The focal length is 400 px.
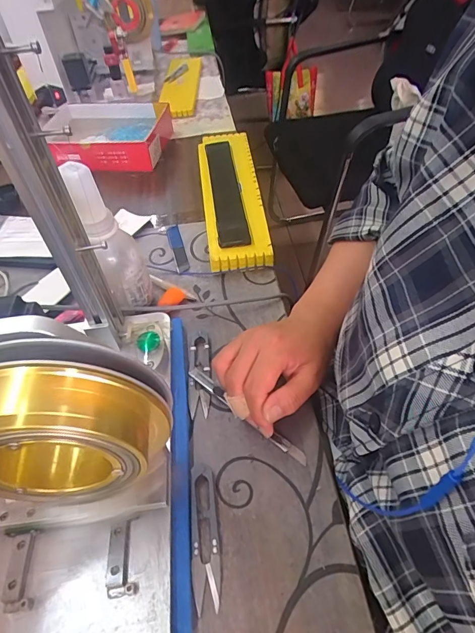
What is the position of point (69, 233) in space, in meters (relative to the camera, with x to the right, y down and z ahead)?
(-0.137, -0.068, 0.325)

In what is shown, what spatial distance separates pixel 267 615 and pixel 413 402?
18.8cm

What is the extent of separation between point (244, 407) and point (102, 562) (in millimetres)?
155

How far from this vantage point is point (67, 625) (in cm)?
26.7

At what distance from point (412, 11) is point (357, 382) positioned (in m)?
1.143

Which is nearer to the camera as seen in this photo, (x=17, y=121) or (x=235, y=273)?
(x=17, y=121)

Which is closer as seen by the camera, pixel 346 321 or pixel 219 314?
pixel 346 321

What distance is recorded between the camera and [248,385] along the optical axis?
0.339 metres

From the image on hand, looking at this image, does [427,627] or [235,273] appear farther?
[235,273]

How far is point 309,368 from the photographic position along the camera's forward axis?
352 mm

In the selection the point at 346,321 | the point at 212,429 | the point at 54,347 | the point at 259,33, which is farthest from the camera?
the point at 259,33

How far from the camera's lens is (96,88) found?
800 mm

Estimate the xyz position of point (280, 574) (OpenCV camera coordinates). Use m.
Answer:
(0.032, 0.193, 0.297)

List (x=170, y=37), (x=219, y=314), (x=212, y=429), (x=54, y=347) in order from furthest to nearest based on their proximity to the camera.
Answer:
(x=170, y=37) → (x=219, y=314) → (x=212, y=429) → (x=54, y=347)

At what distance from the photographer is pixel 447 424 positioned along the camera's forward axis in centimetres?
20.9

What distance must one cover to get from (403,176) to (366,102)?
2.531 metres

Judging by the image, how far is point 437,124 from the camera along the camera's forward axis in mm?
253

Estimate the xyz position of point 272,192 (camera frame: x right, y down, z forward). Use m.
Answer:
(0.132, -0.467, 1.501)

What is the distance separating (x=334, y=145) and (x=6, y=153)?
890 millimetres

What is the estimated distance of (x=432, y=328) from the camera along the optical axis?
22.9 cm

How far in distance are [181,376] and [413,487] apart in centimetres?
24.1

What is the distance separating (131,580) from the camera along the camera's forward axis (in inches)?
11.10

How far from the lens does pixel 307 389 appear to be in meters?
0.345
